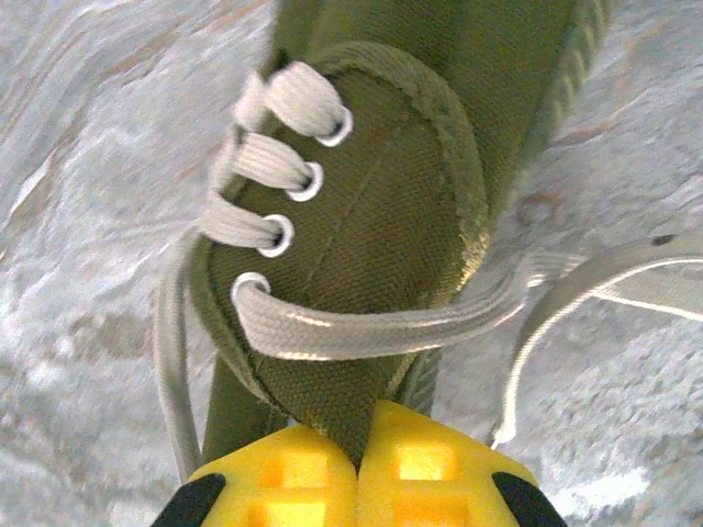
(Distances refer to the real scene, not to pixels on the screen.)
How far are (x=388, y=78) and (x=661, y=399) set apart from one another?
0.142m

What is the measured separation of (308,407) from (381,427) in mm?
18

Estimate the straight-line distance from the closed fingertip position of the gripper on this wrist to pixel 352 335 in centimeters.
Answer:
3.4

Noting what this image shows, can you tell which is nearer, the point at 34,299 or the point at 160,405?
the point at 160,405

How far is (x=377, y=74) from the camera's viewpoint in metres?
0.078

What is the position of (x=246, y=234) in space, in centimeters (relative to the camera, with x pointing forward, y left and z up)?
(7.6, 1.9, 0.5)

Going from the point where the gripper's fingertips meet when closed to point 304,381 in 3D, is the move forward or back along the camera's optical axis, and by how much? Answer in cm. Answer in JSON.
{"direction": "back", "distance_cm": 2.4}

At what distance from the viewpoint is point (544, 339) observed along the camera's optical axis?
6.03 inches

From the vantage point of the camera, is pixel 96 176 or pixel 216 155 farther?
pixel 96 176

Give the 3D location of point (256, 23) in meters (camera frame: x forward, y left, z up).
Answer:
(0.171, 0.039, 0.097)

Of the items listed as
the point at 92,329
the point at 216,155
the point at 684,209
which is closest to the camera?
the point at 684,209

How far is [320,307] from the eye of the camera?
0.231 ft

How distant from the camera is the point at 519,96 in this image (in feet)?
0.306

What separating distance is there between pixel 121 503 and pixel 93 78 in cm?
24.6

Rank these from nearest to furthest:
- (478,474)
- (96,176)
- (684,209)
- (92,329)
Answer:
(478,474), (684,209), (96,176), (92,329)

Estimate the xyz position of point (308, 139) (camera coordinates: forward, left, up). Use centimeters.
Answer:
(7.9, 0.8, 2.3)

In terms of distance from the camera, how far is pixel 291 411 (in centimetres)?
7.1

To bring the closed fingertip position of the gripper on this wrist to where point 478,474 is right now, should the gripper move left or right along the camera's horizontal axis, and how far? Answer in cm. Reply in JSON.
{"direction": "right", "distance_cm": 1.7}

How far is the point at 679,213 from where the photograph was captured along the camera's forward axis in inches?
5.18

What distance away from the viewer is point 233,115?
0.183 m

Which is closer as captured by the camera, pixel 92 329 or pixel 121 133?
pixel 121 133

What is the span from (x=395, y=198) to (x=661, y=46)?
0.110m

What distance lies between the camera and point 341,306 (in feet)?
0.231

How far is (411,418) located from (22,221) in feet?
0.879

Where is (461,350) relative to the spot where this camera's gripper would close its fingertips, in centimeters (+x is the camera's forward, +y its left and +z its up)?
(7.2, -4.1, 0.2)

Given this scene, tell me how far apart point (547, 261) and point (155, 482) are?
244mm

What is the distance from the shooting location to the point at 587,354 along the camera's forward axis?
149 mm
